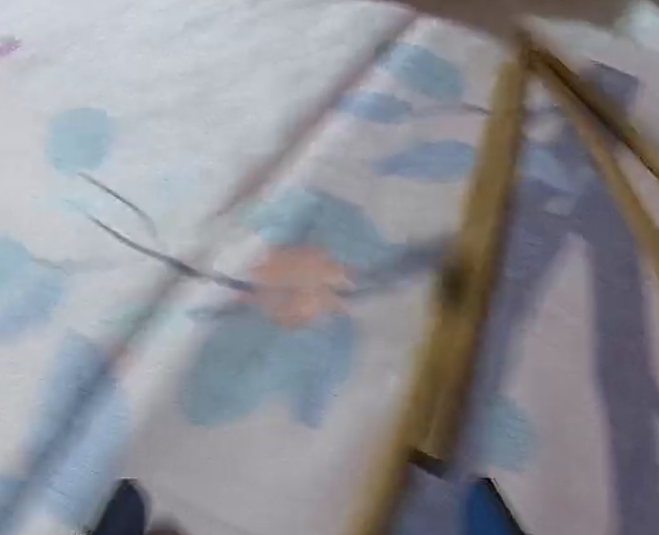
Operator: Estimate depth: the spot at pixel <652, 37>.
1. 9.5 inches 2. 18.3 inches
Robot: 1
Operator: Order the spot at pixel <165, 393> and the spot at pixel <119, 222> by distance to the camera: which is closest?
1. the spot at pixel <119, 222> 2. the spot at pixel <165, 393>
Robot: 2
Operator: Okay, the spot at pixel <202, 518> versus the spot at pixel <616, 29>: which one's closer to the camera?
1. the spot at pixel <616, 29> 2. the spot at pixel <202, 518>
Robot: 2
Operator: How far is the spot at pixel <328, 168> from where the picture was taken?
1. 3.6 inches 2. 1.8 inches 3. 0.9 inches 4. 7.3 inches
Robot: 4
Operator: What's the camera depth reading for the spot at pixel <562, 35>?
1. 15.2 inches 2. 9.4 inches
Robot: 2
